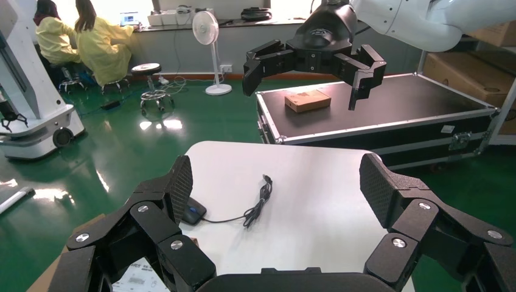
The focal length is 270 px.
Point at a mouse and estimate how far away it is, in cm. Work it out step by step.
Location: (194, 213)
Edge pixels: (188, 224), (198, 202)
Span in pixels = sqrt((198 - 188)**2 + (224 - 202)**2) = 24 px
True span ~ 5.5 cm
Distance = focal length * true span / span in pixels = 270 * 5.5 / 24 = 61.9 cm
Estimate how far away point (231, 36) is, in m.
3.33
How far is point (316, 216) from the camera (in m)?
0.62
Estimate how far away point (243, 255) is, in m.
0.53
